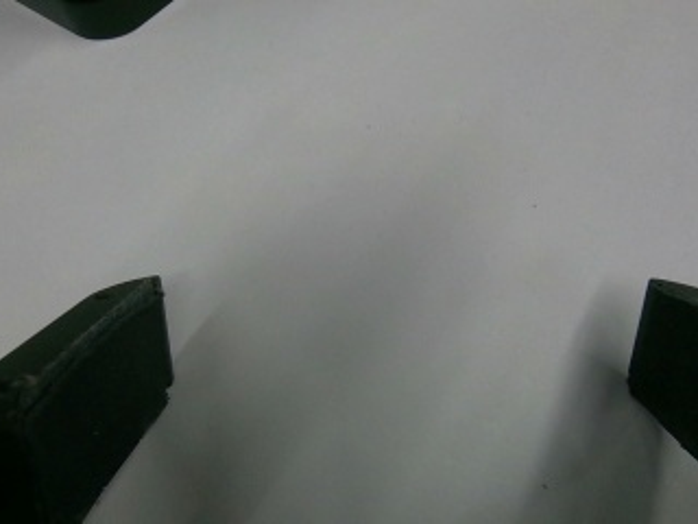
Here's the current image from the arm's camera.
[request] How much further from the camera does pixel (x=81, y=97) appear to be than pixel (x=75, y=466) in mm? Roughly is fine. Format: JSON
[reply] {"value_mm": 76}
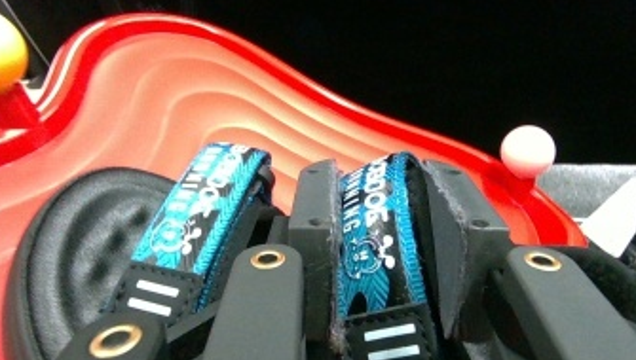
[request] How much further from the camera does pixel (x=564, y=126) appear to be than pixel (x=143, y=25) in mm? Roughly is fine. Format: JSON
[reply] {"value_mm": 1106}
